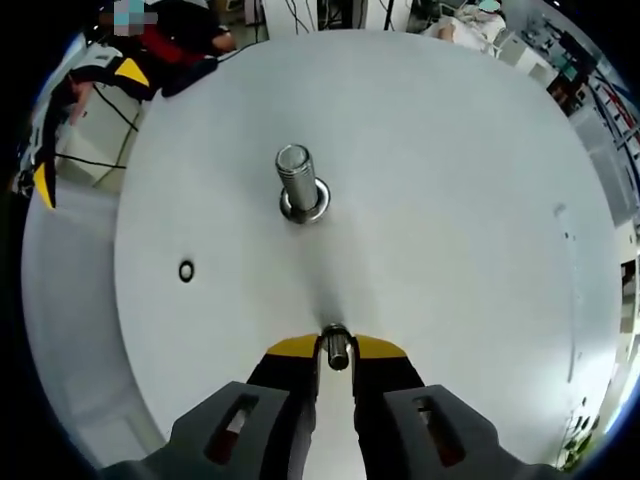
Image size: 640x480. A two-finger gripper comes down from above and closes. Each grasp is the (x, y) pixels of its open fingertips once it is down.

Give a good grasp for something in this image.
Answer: [[268, 196], [332, 178]]

